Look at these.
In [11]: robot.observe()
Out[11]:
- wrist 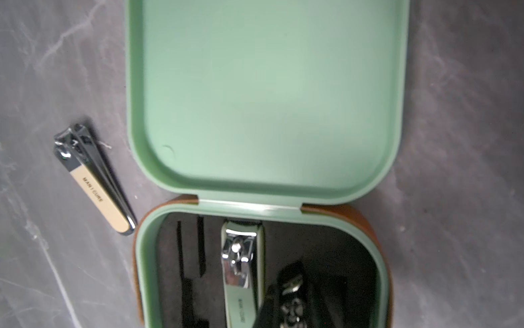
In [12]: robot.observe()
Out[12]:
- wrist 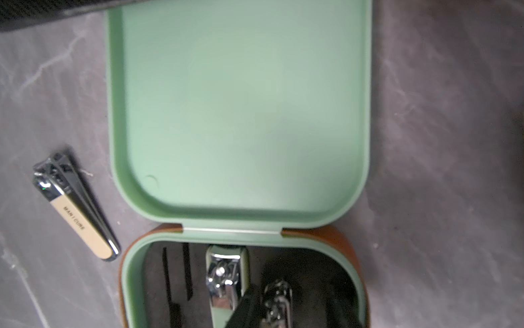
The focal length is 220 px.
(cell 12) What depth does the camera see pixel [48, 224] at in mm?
About 135 mm from the camera.

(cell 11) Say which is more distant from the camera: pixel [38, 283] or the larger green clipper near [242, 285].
Pixel [38, 283], by depth.

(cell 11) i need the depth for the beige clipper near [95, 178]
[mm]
Somewhere near 119 mm.

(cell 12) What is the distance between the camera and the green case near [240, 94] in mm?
The depth is 97 mm.

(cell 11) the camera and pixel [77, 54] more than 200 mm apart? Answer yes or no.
no

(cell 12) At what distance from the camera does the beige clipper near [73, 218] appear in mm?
About 122 mm from the camera.

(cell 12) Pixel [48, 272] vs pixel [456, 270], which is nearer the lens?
That's pixel [456, 270].

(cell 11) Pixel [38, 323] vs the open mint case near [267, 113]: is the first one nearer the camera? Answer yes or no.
no

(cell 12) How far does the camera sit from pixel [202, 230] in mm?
Approximately 97 mm.

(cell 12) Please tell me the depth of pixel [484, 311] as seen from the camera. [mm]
Its depth is about 92 mm.

